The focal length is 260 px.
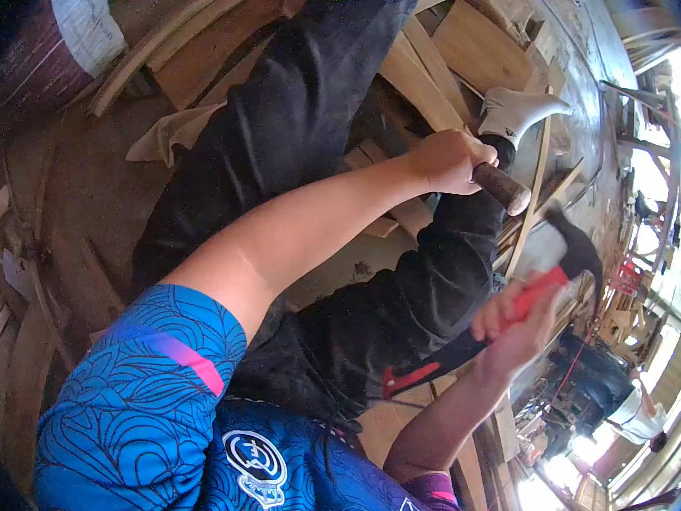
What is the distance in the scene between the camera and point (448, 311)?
1.257ft

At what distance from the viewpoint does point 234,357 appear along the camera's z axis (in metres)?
0.163

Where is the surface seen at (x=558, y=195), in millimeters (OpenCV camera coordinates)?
(875, -247, 768)

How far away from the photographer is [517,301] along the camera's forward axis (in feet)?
0.726

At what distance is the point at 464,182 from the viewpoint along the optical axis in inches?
11.31

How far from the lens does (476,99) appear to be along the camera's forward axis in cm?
48.4

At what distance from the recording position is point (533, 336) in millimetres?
194

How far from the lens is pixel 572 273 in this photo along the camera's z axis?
0.179m

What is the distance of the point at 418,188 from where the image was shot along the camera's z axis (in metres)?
0.300

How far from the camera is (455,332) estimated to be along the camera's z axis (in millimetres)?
372
